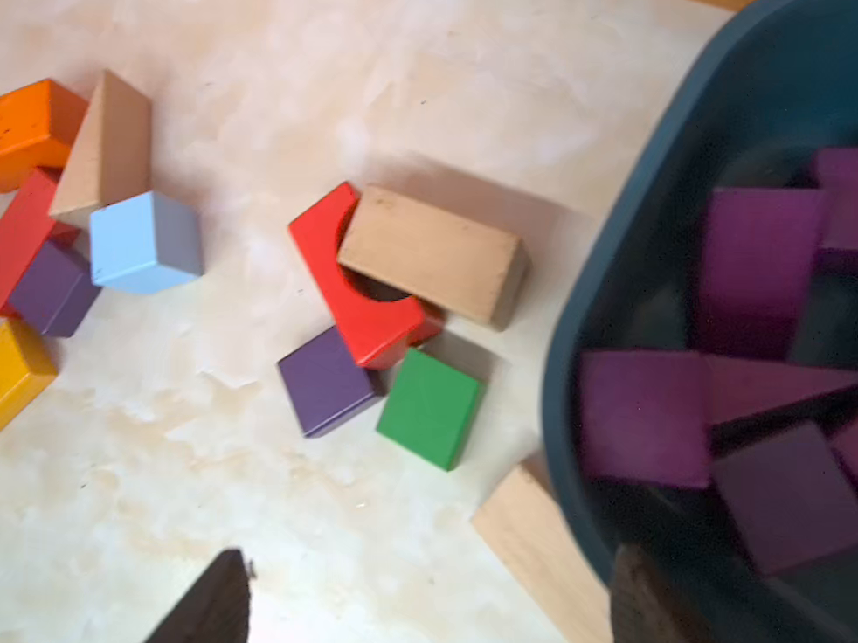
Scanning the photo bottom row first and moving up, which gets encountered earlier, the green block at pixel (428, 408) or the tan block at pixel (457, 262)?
the green block

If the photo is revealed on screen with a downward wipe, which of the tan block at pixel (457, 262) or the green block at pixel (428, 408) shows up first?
the tan block

